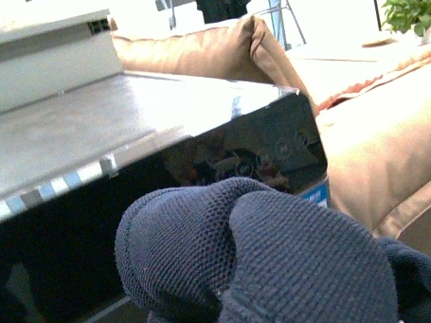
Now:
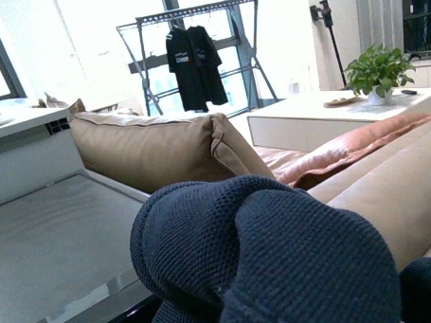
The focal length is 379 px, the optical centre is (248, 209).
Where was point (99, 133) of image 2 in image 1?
[135, 48]
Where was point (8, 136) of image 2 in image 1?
[52, 32]
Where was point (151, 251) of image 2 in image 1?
on the gripper
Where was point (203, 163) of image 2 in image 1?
[242, 66]
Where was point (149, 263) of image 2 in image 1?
on the gripper
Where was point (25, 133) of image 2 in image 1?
[68, 29]
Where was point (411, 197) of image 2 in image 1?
out of view
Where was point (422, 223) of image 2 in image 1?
out of view
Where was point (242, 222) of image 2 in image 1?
moved
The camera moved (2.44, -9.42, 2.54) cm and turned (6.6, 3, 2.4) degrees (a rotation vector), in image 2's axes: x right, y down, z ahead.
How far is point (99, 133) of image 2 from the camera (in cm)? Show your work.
Match in image 1: (135, 48)
Lens distortion: small
With the camera's turn undone = (135, 48) rotated by (-6.6, -3, -2.4) degrees = (112, 100)
Parallax in y = 100 - 133 = -33 px
Pixels from centre = 100 - 209 = -109 px
Depth = (focal length * move down - pixels from centre * move ahead) / parallax = (379 * (-9.42) - (-109) * 2.54) / (-33) = (-3570.18 - (-276.86)) / (-33) = -3293.32 / (-33) = 99.8 cm
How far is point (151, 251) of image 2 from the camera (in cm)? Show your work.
Match in image 1: it moves with the camera, so can't triangulate
Estimated depth: about 8.5 cm
